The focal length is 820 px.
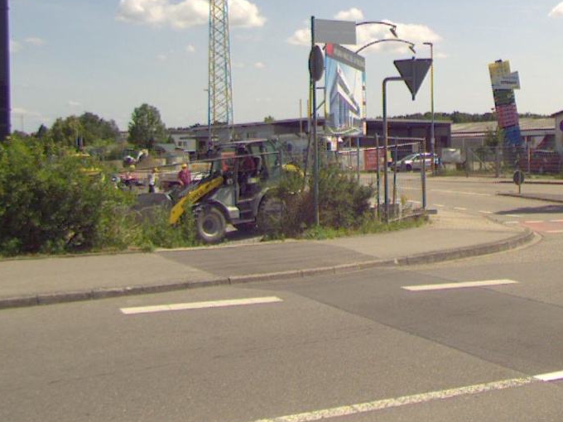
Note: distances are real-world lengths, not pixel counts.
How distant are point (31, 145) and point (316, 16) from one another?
5.59 m

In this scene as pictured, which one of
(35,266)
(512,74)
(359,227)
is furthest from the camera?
(512,74)

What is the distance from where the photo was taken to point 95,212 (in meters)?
11.0

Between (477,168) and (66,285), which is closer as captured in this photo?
(66,285)

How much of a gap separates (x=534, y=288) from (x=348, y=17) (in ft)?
24.5

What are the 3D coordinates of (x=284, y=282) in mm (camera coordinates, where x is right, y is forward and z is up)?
(57, 8810, -728)

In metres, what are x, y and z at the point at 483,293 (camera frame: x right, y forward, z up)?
(2.04, 8.08, -0.79)

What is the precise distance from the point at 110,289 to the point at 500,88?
165 ft

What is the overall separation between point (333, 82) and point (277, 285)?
404 inches

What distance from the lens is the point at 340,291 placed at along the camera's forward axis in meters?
8.20

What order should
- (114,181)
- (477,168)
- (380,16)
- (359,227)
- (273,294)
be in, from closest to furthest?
(273,294) → (114,181) → (359,227) → (380,16) → (477,168)

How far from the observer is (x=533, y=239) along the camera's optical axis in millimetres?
13997

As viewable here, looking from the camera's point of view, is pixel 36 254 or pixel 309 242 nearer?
pixel 36 254

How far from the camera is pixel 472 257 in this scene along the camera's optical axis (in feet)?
35.5

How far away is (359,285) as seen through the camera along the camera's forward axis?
28.3ft

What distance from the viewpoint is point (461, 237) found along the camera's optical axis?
42.2ft

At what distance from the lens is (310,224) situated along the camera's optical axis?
551 inches

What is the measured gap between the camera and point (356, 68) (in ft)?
67.2

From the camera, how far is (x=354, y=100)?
66.4ft

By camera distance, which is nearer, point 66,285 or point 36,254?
point 66,285

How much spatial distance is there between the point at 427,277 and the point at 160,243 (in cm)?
400

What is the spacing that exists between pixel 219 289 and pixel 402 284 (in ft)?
6.20

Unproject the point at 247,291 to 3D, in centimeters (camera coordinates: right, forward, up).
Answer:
(-31, 819, -75)
